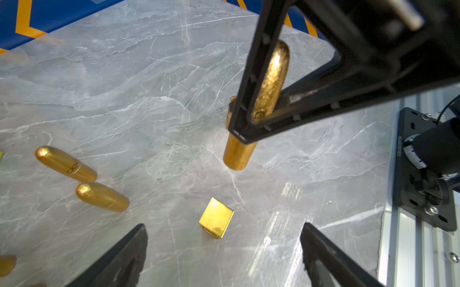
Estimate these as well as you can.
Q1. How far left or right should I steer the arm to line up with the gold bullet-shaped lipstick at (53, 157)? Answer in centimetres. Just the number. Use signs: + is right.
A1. -17.1

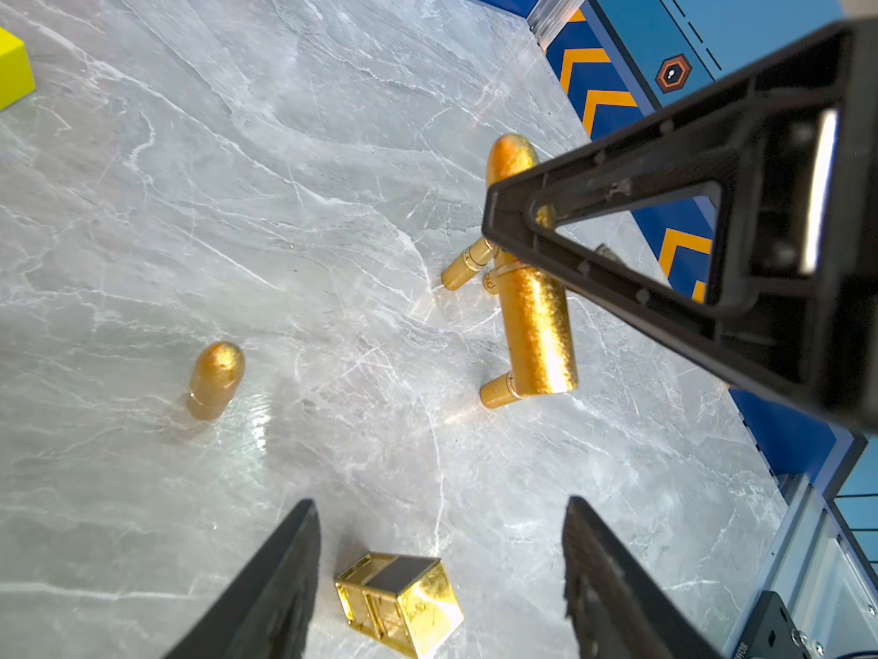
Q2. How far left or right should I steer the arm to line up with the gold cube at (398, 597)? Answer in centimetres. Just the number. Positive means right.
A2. -1.7

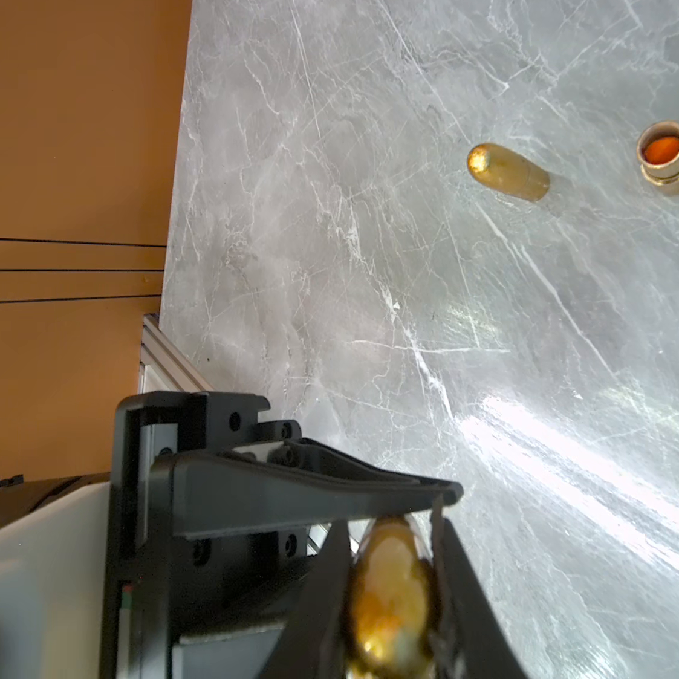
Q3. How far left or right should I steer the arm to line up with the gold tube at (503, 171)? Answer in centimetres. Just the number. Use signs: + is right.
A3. +5.0

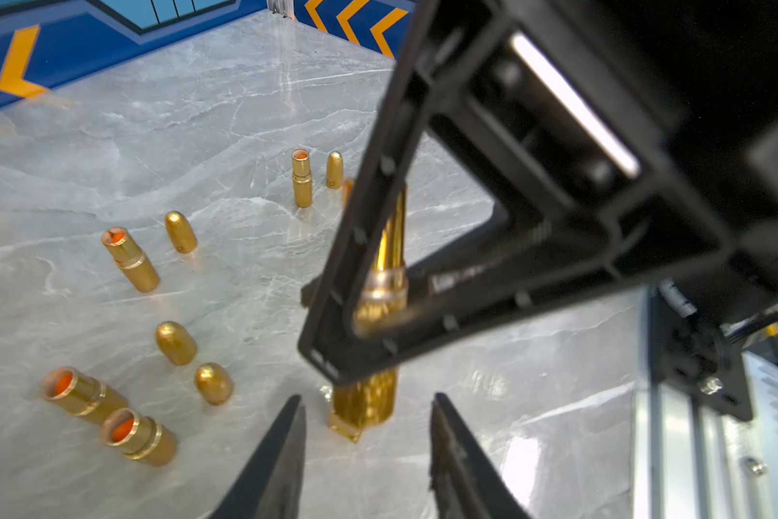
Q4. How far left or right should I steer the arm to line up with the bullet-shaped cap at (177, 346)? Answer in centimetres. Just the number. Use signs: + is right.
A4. -13.2

